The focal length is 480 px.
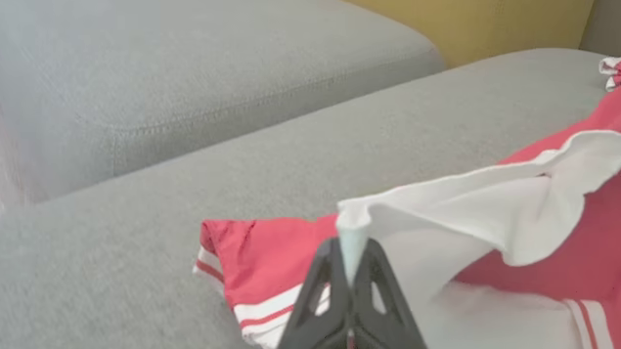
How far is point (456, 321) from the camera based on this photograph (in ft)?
0.673

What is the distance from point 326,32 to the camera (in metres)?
0.686

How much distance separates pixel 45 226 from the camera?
0.998 feet

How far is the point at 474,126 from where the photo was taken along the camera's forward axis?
0.391 m

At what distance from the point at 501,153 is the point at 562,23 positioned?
0.586m

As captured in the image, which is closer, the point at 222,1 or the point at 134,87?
the point at 134,87

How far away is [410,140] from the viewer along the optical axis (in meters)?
0.374

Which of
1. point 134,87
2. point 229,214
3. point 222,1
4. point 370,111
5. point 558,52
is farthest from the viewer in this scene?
point 222,1

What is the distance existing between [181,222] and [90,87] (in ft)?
1.111

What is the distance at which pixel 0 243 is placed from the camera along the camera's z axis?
0.290 m

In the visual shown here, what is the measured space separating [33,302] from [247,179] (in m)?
0.146

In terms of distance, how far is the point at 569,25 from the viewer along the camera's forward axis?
2.669 feet

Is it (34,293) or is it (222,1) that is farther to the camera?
(222,1)

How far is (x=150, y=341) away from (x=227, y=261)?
0.052 meters

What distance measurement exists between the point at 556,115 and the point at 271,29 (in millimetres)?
403

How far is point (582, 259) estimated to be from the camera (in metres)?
0.244

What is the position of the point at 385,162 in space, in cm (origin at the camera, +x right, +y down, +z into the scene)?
(5.4, -0.8, 34.2)

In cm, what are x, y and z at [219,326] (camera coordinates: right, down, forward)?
(-4.3, 7.1, 22.2)

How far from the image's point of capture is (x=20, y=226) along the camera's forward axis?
12.10 inches

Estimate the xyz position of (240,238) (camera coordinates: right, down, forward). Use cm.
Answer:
(-3.1, 2.9, 21.5)

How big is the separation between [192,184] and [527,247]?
243mm

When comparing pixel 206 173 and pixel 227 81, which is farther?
pixel 227 81

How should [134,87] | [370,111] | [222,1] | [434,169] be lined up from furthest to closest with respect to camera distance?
[222,1], [134,87], [370,111], [434,169]
